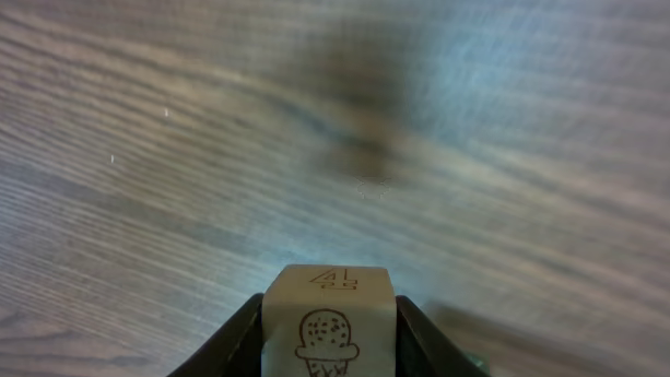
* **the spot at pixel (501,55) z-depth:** 13 centimetres.
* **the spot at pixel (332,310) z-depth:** 8 centimetres.
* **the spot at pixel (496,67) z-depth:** 13 centimetres.
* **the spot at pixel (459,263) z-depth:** 16 centimetres.
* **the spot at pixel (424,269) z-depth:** 16 centimetres.
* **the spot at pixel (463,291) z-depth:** 16 centimetres.
